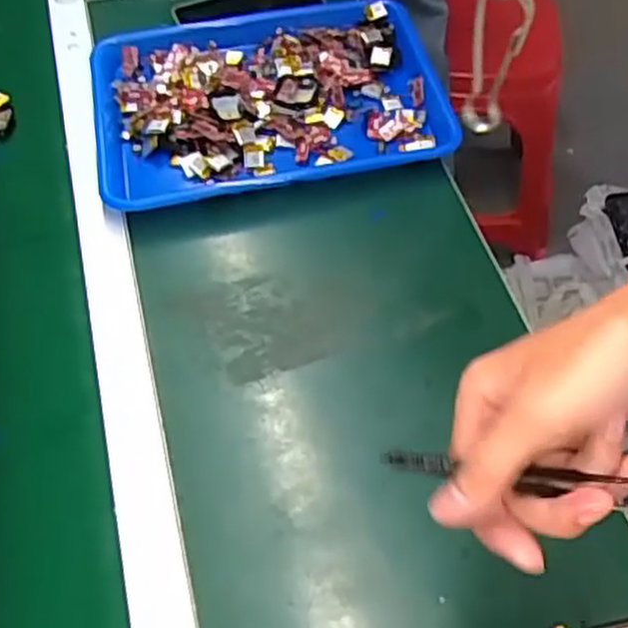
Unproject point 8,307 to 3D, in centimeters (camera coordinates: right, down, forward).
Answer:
(-24.2, -0.5, 63.9)

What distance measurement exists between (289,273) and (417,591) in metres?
0.28

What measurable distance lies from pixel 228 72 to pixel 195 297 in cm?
25.6

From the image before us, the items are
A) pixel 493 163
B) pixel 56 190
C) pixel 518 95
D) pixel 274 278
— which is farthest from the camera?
pixel 493 163

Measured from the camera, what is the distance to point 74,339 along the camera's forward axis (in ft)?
2.07

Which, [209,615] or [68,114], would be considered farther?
[68,114]

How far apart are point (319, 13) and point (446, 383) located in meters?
0.46

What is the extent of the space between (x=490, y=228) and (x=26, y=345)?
98.3 centimetres

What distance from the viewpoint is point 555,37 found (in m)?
1.22

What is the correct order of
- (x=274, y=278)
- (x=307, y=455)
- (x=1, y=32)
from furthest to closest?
(x=1, y=32) > (x=274, y=278) > (x=307, y=455)

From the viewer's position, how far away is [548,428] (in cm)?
30.8

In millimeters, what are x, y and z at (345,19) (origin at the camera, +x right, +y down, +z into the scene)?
(35, -317, 855)

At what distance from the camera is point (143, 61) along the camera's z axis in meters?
0.82

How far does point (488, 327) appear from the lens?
0.63 meters

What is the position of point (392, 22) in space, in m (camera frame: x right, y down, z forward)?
(0.084, -0.310, 0.842)

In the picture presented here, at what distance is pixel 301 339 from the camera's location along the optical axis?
2.081ft

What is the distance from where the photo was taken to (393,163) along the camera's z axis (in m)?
0.72

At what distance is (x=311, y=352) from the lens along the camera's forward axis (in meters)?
0.62

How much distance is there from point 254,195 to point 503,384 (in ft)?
1.46

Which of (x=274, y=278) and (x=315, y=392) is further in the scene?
(x=274, y=278)

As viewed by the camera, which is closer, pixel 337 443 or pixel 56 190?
pixel 337 443

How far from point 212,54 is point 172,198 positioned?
0.20 meters

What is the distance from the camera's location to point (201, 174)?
2.412 ft
